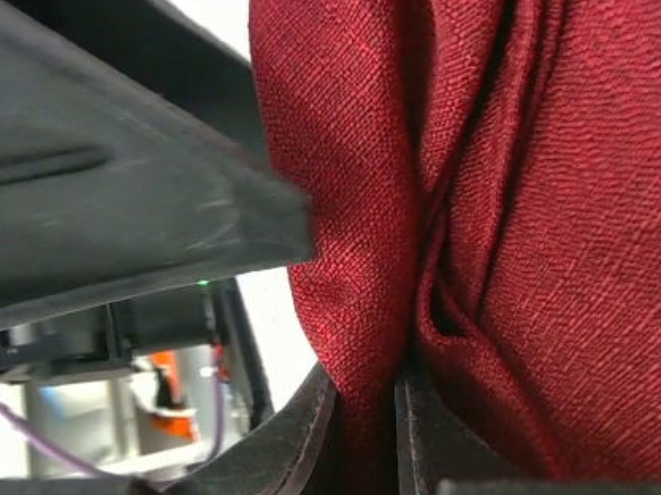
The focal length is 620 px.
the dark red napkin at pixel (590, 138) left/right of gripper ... right
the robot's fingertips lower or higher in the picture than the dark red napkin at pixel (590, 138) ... lower
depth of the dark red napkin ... 0.093 m
